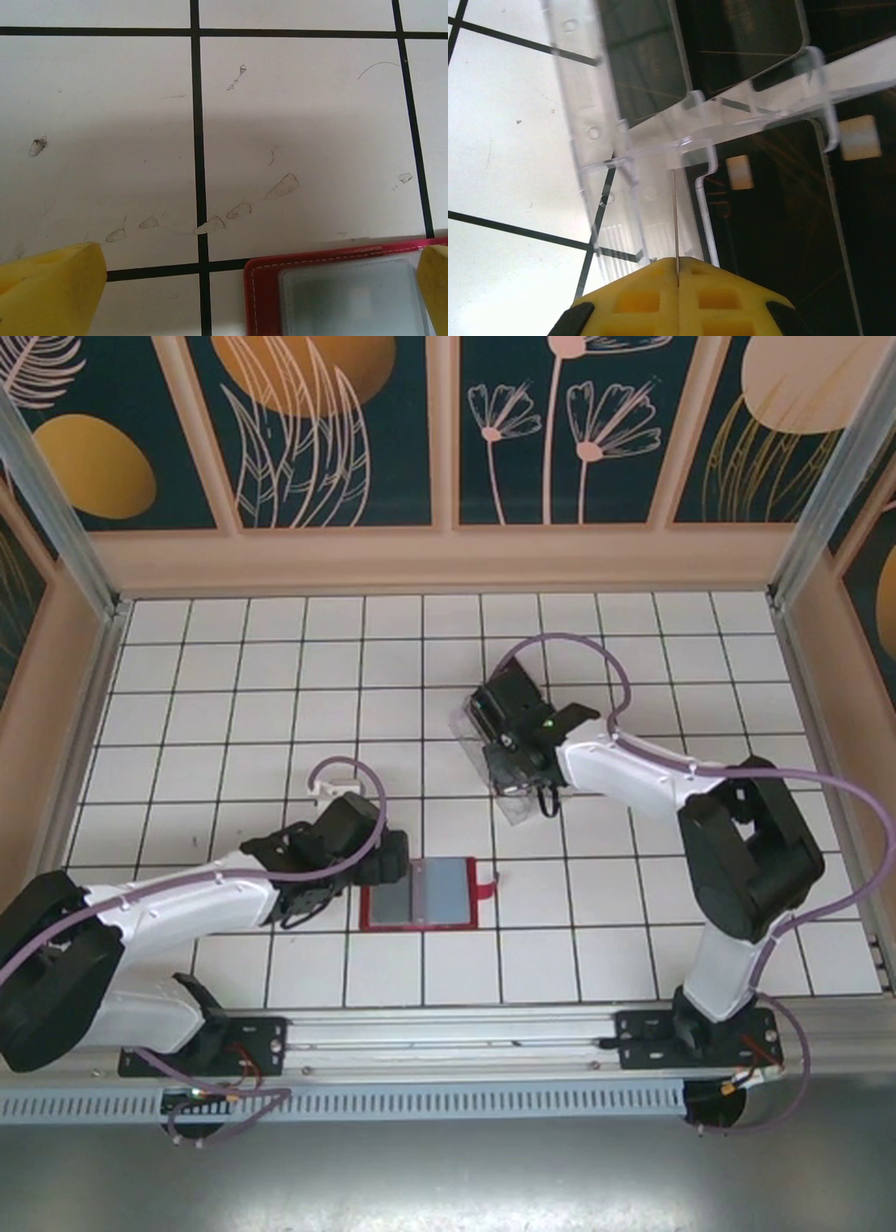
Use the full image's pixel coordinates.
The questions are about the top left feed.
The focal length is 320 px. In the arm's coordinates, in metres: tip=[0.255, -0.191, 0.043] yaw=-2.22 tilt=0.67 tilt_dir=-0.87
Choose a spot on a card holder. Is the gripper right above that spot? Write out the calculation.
Card holder: at (266, 296)
Where the gripper would land: (245, 245)
Error right in the picture ≈ 0.008 m
Error up in the picture ≈ -0.019 m
Picture right, in the arm's axes = (cos(yaw), sin(yaw)) = (cos(-2.22), sin(-2.22)) = (-0.605, -0.797)
Picture up, in the arm's axes = (-sin(yaw), cos(yaw)) = (0.797, -0.605)
Move = error right * picture right + error up * picture up = 0.008 * (-0.605, -0.797) + (-0.019) * (0.797, -0.605) = (-0.020, 0.005) m
New position = tip + move = (0.255, -0.191) + (-0.020, 0.005) = (0.235, -0.186) m
Length of the move = sqrt((-0.020)^2 + 0.005^2) = 0.021 m
Lined up (within 0.02 m)? 0.021 >= 0.02, so no
